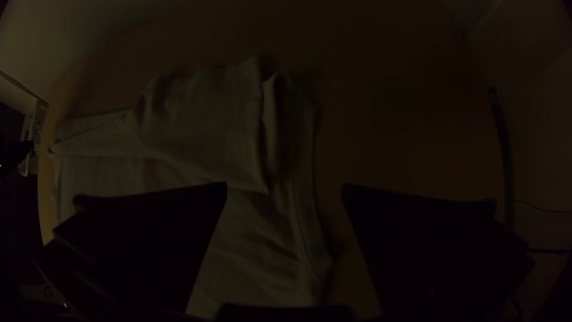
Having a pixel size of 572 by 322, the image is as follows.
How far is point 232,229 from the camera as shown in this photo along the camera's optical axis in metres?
0.19

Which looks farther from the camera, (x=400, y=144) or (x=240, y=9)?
(x=240, y=9)

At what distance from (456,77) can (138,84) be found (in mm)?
491

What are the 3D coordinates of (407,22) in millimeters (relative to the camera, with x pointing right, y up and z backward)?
(192, 178, -243)

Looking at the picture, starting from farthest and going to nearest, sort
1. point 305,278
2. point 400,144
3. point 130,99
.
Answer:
point 130,99 → point 400,144 → point 305,278

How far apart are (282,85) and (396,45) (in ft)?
0.56

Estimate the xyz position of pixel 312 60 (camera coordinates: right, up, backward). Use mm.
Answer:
(34, 92, -237)

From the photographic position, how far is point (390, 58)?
0.23 metres

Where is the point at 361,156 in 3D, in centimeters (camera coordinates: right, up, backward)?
(8.0, -2.1, -20.2)

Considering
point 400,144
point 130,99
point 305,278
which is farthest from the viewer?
point 130,99

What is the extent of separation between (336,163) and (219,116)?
139 mm

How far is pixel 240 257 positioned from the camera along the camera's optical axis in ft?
0.61

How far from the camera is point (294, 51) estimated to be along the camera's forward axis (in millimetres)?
243

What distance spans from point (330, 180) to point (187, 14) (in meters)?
0.36

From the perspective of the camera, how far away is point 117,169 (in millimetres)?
229

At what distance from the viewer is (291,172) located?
20.4cm

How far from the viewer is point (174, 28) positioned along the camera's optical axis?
0.941ft

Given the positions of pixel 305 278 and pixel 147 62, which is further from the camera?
pixel 147 62

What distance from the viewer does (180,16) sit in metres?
0.30

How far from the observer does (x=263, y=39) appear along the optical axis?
0.832ft

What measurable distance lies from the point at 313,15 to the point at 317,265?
318mm

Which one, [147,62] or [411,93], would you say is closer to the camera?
[411,93]

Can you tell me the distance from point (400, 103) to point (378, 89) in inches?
1.24
